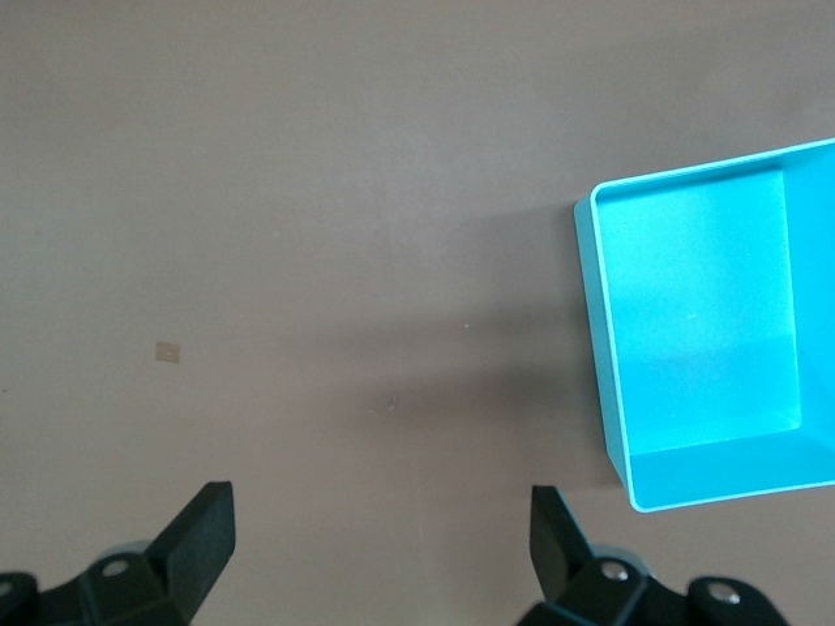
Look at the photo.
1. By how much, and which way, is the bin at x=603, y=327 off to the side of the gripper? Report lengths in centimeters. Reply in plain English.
For the bin at x=603, y=327: 19.2 centimetres right.
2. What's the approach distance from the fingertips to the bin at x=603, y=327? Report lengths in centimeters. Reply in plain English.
That'd be 32.9 centimetres.
